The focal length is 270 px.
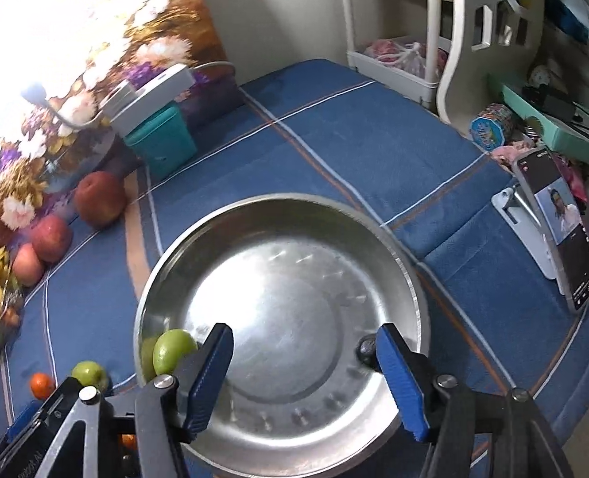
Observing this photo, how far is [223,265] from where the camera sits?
248 millimetres

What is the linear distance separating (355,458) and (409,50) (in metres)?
0.573

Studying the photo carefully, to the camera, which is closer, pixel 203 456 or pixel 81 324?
pixel 203 456

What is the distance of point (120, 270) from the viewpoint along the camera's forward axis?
0.268 metres

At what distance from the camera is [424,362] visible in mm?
77

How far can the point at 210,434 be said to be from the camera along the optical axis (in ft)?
0.530

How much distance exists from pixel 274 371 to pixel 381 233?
13.6cm

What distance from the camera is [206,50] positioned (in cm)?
31.6

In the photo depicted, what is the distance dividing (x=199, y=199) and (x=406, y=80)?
1.279 feet

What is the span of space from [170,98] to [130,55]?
0.117 meters

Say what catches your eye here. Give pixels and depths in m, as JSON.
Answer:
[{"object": "blue cloth-covered desk", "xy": [348, 131], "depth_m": 0.319}, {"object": "wide round steel basin", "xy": [291, 237], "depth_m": 0.246}, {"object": "teal plastic box", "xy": [161, 141], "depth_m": 0.301}, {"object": "small dark round fruit", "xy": [366, 348], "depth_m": 0.176}]

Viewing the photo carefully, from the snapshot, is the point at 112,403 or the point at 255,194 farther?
the point at 255,194

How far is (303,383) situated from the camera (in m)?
0.185

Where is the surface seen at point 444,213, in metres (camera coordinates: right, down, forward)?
(0.147, -0.027, 0.237)

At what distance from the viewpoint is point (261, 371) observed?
195 millimetres

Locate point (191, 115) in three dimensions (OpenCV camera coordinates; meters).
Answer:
(-0.160, -0.194, 0.371)

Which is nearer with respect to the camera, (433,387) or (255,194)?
(433,387)

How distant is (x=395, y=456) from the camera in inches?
5.49
